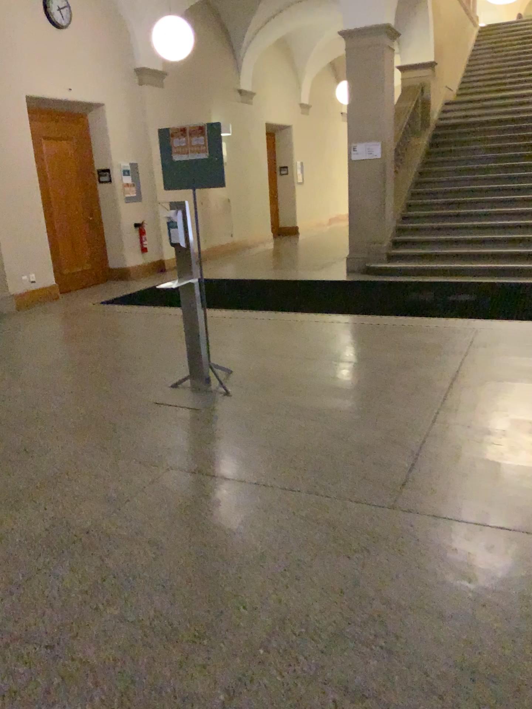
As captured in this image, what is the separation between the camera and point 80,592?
219 centimetres

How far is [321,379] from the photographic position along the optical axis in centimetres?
427

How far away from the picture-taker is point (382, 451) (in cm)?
314

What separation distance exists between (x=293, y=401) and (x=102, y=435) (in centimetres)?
124

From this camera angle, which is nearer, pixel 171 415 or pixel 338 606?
pixel 338 606

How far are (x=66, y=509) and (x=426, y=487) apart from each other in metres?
1.70

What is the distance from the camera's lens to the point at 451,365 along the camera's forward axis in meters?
4.41

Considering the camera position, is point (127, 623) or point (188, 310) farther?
point (188, 310)

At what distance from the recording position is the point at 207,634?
6.39 feet

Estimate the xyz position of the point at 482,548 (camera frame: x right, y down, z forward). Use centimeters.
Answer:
(85, 79, 229)

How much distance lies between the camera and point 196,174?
3912 mm

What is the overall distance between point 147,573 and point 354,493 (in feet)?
3.34

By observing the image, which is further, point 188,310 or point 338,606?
point 188,310

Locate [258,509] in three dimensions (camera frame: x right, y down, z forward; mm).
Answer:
(-32, 743, 2670)

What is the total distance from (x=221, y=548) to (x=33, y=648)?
2.52ft

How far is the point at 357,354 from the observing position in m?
4.78

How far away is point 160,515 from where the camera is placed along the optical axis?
2.67 meters

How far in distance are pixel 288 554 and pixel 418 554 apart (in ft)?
1.67

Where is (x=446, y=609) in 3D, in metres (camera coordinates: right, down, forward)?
(0.61, 0.89, 1.98)

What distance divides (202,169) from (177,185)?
0.21 metres

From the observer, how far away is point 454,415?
11.6 feet

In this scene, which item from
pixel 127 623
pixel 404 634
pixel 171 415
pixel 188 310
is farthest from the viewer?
pixel 188 310

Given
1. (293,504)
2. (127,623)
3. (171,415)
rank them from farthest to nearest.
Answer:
(171,415), (293,504), (127,623)
